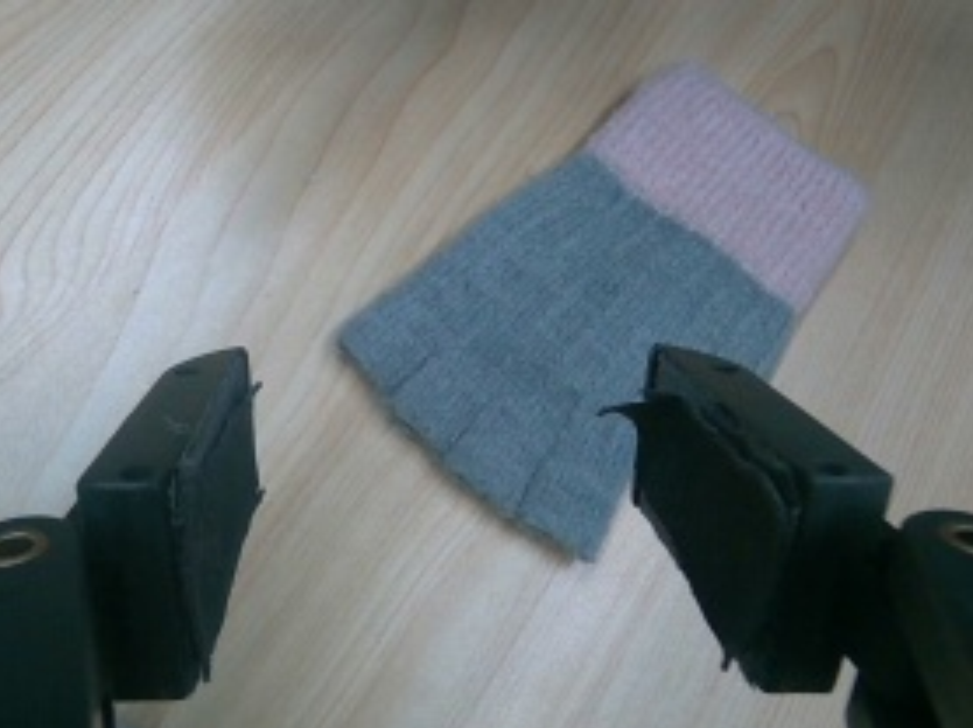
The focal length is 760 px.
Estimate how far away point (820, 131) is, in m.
0.267
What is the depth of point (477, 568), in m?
0.206
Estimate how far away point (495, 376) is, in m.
0.217
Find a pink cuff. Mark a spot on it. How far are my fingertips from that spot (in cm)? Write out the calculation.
Where the fingertips would meet: pixel (433, 387), depth ≈ 10.8 cm
Pink cuff: pixel (694, 148), depth ≈ 25.6 cm
Ahead = object depth − fingertip depth = 25.6 − 10.8 = 14.8 cm
Right of the fingertips ≈ 9.5 cm
Down from the fingertips ≈ -8.7 cm
Distance = √(ahead² + right² + down²) = √(14.8² + 9.5² + (-8.7)²) = 19.6 cm
